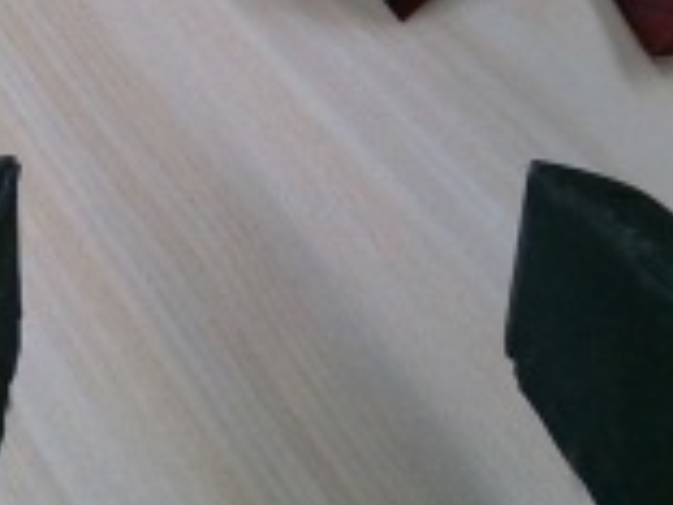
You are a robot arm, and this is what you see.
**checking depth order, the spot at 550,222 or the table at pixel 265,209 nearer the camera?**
the spot at 550,222

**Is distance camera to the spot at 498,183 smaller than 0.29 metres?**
yes

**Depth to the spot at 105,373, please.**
17.6 centimetres

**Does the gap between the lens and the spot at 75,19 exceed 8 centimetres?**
yes

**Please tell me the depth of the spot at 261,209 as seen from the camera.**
18.5 centimetres

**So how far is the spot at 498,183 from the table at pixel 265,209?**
4.6 centimetres

